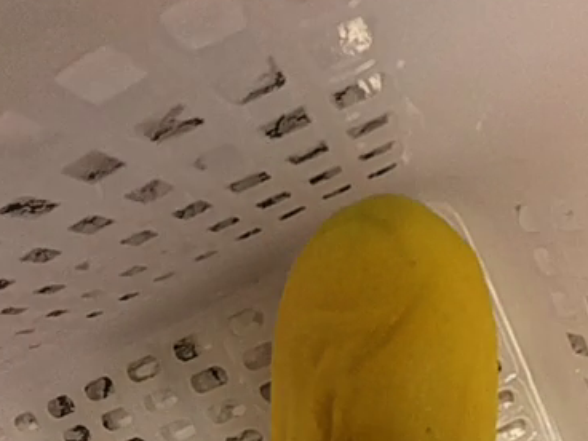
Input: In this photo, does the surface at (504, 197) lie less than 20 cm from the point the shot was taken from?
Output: yes
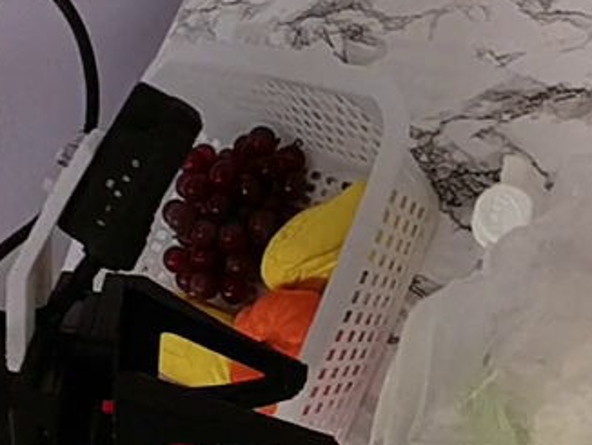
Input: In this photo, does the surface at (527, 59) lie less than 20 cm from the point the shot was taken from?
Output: no
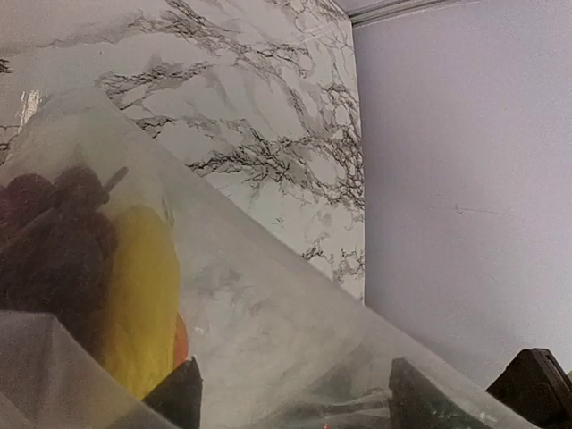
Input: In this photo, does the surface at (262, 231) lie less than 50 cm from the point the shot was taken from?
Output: yes
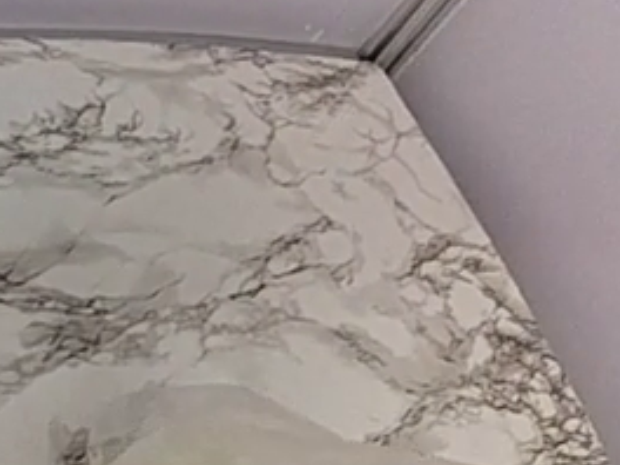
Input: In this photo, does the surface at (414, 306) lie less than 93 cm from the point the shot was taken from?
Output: yes
